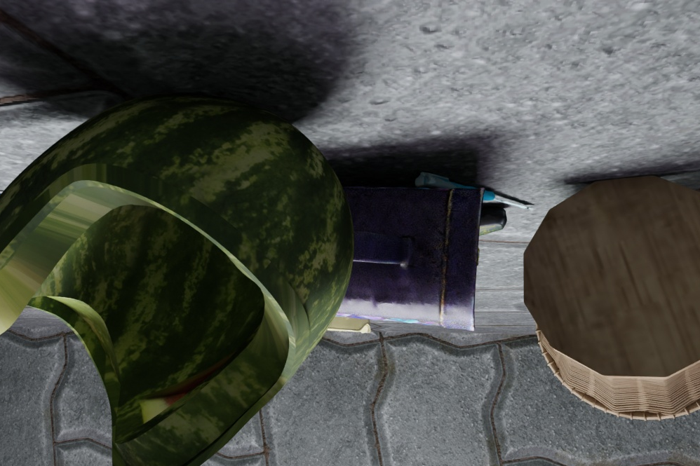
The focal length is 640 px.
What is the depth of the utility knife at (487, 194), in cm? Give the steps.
Edge pixels: (416, 178), (532, 206)
Actual size across the line of sight ≈ 11.9 cm
Size in the image = √((532 − 416)² + (206 − 178)²) = 119 px
Distance = focal length × actual size / size in the image = 640 × 11.9 / 119 = 64.0 cm
